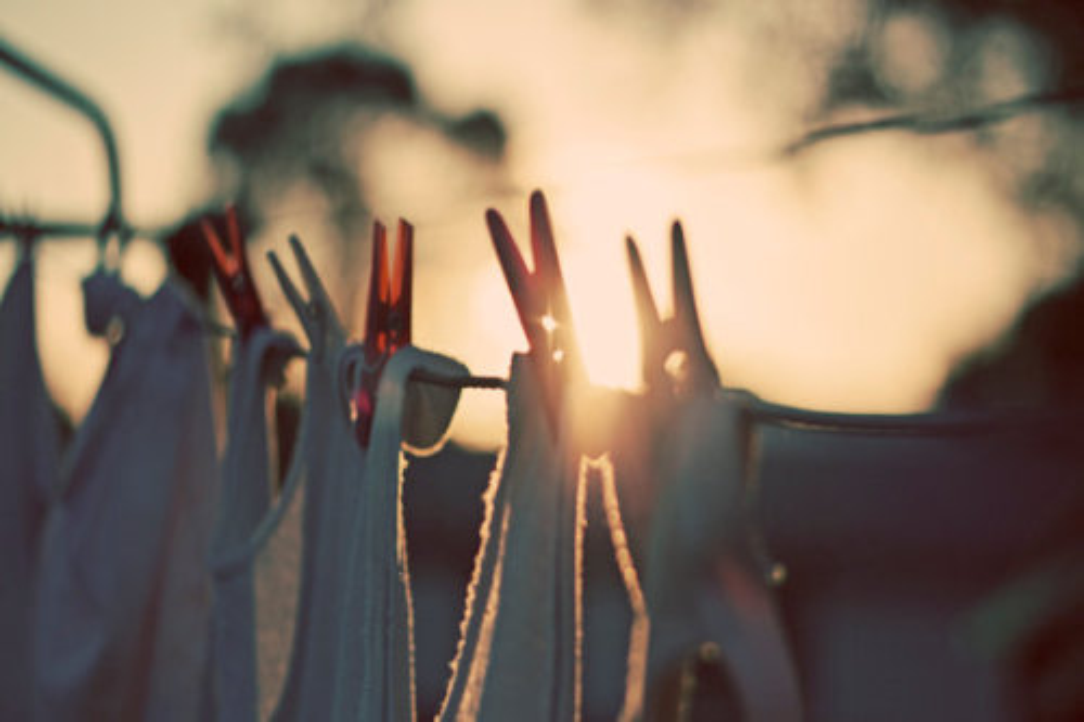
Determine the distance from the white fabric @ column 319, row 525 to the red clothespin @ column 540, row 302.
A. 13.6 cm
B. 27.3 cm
A.
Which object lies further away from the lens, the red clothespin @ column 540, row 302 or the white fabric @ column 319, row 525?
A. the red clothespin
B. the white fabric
B.
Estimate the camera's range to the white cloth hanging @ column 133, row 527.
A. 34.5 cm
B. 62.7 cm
B.
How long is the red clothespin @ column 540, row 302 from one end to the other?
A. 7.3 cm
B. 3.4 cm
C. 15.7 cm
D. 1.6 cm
A.
